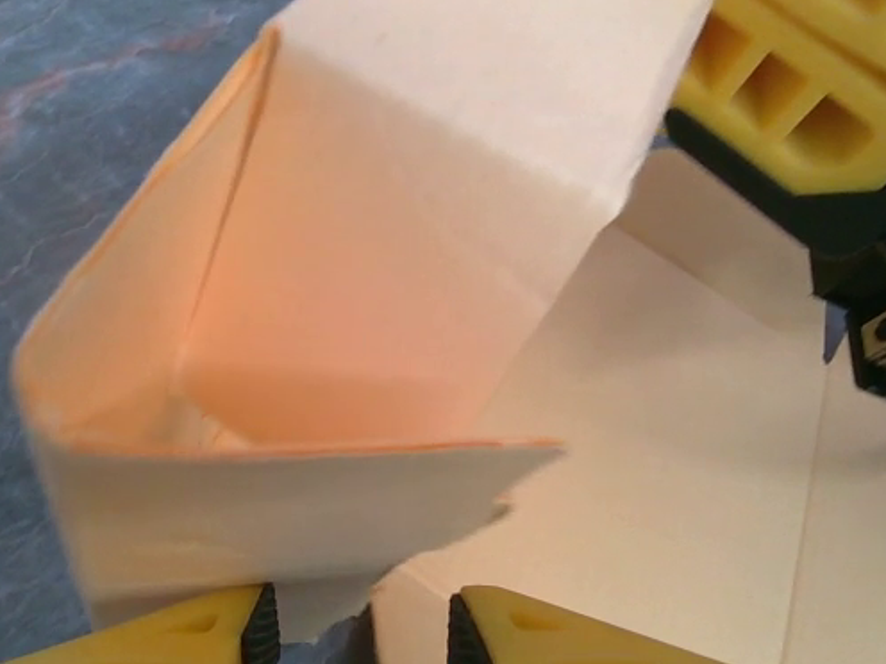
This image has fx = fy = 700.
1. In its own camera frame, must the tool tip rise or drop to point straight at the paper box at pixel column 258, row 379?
up
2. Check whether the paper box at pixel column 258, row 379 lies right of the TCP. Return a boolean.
false
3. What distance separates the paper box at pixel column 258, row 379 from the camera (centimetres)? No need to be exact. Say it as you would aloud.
nine centimetres
